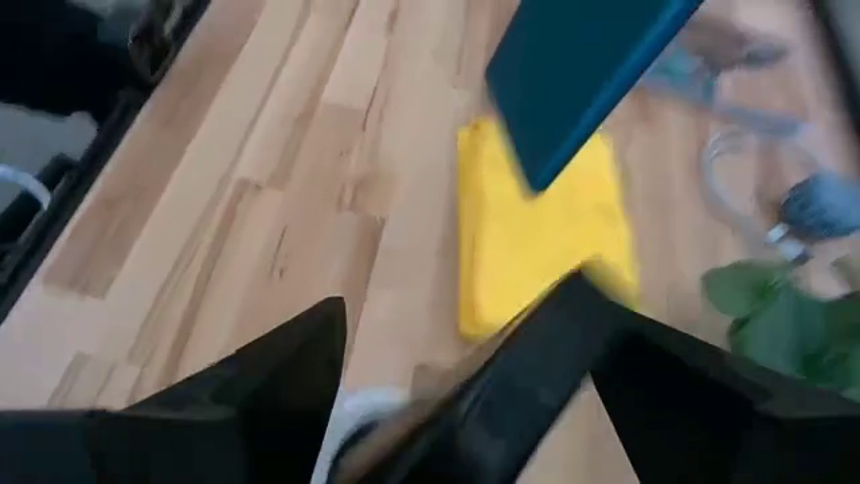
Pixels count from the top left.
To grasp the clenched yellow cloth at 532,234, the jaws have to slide right.
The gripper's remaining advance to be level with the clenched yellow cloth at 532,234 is 0.266 metres.
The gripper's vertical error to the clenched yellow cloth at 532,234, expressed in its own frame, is 0.071 metres down.
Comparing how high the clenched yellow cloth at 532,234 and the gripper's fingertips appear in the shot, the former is higher.
